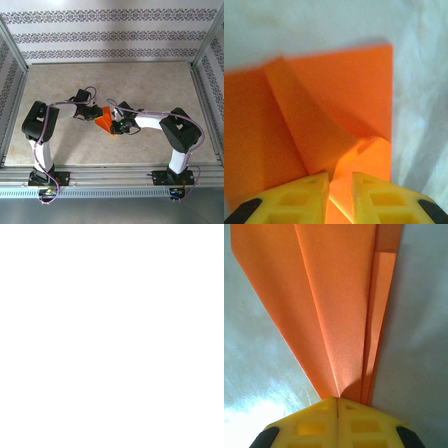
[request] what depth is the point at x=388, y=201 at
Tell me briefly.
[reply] That's 2.8 inches.
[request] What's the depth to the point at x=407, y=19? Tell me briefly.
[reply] Maybe 4.3 inches.
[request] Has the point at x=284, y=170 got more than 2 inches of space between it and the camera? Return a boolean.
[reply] true
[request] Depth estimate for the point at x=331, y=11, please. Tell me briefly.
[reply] 3.0 inches, roughly.
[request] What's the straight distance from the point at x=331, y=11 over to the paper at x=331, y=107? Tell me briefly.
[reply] Around 1.6 inches, point to point.
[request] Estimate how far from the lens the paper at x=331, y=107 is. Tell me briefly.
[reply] Somewhere near 3.4 inches.
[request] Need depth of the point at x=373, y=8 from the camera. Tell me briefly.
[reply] It's roughly 3.6 inches from the lens.
